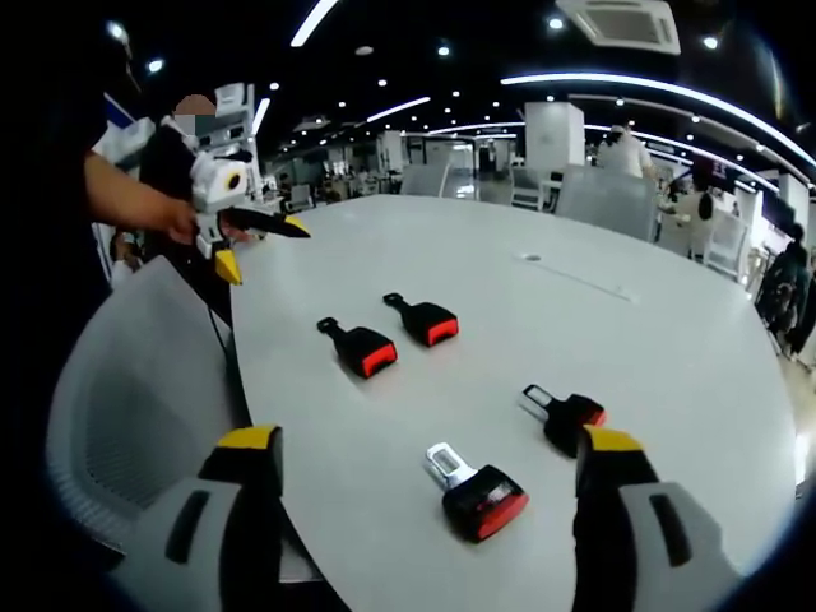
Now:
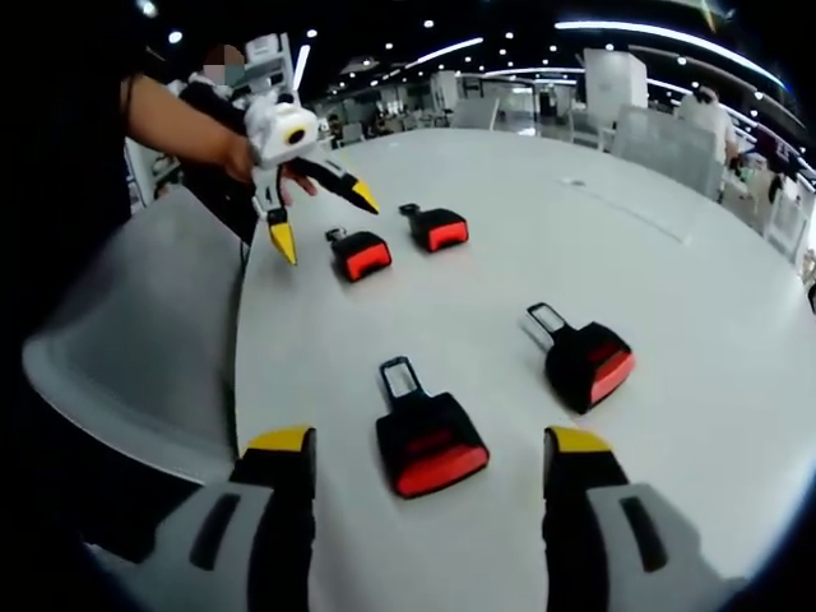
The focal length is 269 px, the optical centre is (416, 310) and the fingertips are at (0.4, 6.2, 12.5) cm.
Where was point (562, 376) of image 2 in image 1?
[560, 437]
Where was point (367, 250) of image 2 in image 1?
[378, 350]
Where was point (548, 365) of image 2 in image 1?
[547, 431]
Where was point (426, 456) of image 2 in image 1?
[490, 508]
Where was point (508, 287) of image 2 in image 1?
[498, 371]
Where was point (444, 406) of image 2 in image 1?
[490, 473]
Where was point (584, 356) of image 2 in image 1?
[574, 420]
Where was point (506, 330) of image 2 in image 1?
[507, 410]
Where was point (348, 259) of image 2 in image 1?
[363, 359]
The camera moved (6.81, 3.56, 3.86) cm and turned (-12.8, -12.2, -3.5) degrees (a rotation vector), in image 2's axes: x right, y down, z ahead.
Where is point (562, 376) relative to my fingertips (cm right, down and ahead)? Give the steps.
In image 1: (560, 437)
Lens distortion: too large to triangulate
Depth ≈ 14.2 cm
Right of the camera ≈ 8.8 cm
Down from the camera ≈ 4.0 cm
Offset = (right, down, depth) − fingertips = (8.8, 4.0, 14.2) − (0.4, 6.2, 12.5) = (8.4, -2.2, 1.7) cm
If I closed now, would that point be between the fingertips? no
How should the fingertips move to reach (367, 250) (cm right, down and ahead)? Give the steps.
In image 1: (378, 350)
Lens distortion: small
Corrected for the turn = (378, 350) rotated by (12.8, 12.2, 3.5) degrees = (435, 289)
Shift in x = 435 − 367 = 68 px
Pixels from centre = 435 − 416 = 19 px
Depth = (focal length × move right − pixels from centre × move ahead) / shift = (269 × 6.81 − 19 × 3.86) / 68 = (1831.89 − 73.34) / 68 = 1758.55 / 68 = 25.9 cm
Right of the camera ≈ -4.9 cm
Down from the camera ≈ -6.0 cm
Offset = (right, down, depth) − fingertips = (-4.9, -6.0, 25.9) − (0.4, 6.2, 12.5) = (-5.3, -12.2, 13.4) cm
If I closed now, would that point be between the fingertips? no
